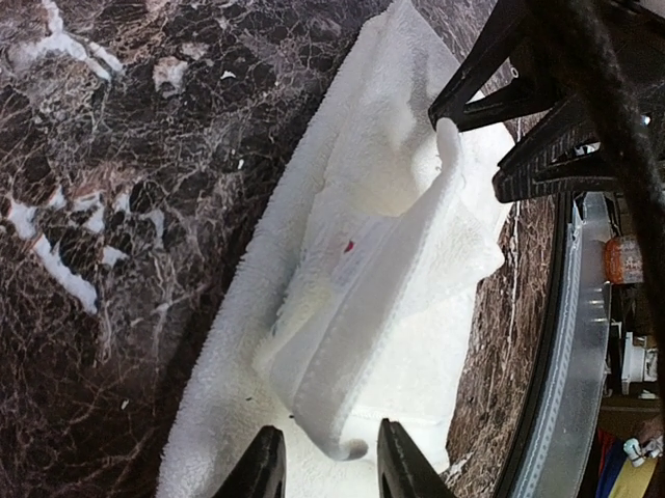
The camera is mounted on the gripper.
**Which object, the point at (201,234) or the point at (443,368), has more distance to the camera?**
the point at (443,368)

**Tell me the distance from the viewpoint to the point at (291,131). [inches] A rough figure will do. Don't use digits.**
five inches

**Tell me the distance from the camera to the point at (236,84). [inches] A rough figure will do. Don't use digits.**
five inches

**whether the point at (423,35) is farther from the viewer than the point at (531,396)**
no

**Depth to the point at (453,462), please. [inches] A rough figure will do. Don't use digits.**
seven inches

